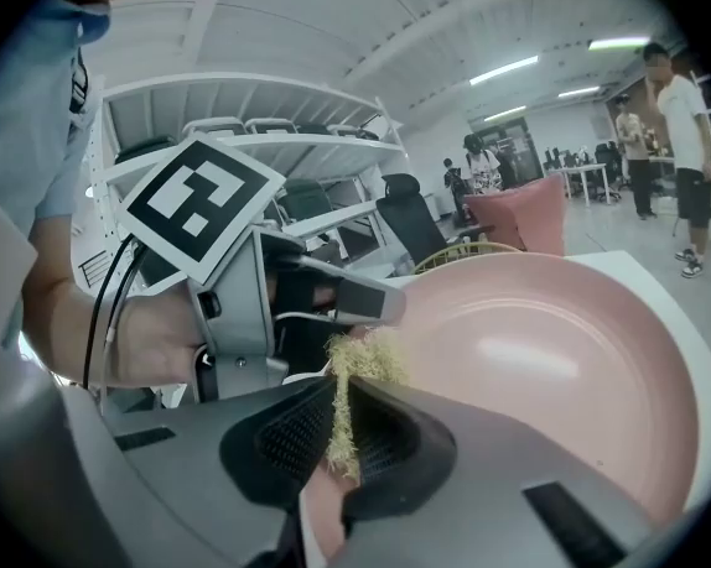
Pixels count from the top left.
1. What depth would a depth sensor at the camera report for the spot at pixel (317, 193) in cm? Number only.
90.6
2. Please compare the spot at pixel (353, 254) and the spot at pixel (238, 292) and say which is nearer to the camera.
spot at pixel (238, 292)
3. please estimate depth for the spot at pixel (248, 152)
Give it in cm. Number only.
63.2
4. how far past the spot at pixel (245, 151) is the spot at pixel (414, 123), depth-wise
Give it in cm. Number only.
275.3
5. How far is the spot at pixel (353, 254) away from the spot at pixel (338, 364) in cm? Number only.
425.3
